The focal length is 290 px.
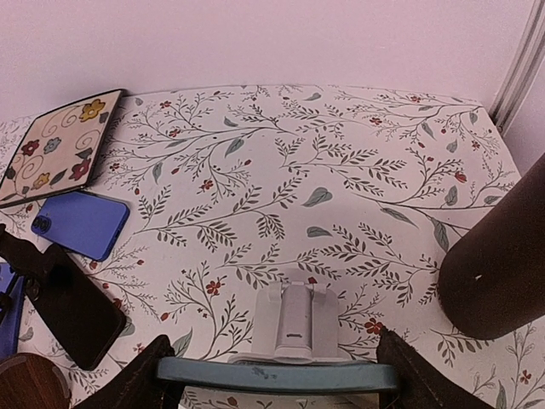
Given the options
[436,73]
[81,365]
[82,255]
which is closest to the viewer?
[81,365]

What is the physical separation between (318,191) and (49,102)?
1.777ft

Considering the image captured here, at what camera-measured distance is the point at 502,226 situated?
0.460ft

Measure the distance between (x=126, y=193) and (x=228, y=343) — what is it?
0.670ft

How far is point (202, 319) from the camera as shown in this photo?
0.735 ft

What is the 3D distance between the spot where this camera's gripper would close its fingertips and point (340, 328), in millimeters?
137

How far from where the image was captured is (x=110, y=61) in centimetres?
37.3

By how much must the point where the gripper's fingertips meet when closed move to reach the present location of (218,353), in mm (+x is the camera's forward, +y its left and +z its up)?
(114, 45, -67)

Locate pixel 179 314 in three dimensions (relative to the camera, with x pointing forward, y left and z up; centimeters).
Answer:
(22.7, 8.1, -9.5)

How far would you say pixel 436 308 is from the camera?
212mm

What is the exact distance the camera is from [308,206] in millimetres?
280

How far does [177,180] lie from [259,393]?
0.906 ft

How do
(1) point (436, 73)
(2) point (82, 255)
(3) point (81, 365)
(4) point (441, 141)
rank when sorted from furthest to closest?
(1) point (436, 73) > (4) point (441, 141) > (2) point (82, 255) > (3) point (81, 365)

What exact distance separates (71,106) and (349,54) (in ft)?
1.527

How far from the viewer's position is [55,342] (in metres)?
0.208

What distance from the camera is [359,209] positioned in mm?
274

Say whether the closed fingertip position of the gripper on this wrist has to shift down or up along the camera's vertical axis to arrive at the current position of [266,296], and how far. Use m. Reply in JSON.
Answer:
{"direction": "down", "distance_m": 0.023}

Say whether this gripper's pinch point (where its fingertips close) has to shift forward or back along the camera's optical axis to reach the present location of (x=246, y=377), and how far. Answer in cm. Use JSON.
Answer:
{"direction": "back", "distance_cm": 2.5}

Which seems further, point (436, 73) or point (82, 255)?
point (436, 73)

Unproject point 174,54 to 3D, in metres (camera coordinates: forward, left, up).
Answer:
(0.369, 0.145, 0.216)

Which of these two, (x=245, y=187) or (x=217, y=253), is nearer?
(x=217, y=253)

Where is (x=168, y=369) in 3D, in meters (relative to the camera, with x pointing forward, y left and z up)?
(0.068, 0.029, -0.046)

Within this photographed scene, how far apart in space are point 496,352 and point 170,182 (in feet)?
1.218

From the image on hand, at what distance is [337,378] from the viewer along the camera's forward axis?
0.066 metres

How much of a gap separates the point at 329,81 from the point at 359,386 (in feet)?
1.312

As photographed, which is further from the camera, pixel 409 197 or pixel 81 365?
pixel 409 197

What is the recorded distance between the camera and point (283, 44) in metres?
0.350
